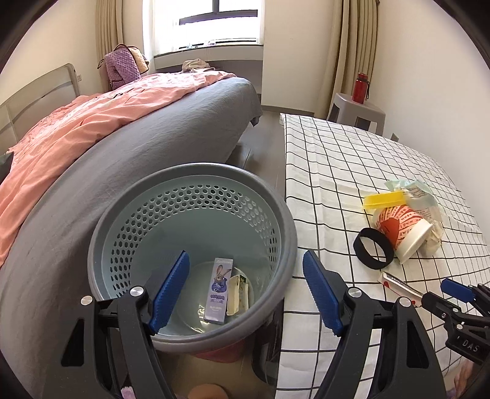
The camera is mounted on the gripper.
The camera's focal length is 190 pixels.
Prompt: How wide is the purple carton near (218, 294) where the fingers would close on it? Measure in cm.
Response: about 4.2cm

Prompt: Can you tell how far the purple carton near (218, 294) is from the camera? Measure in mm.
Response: about 365mm

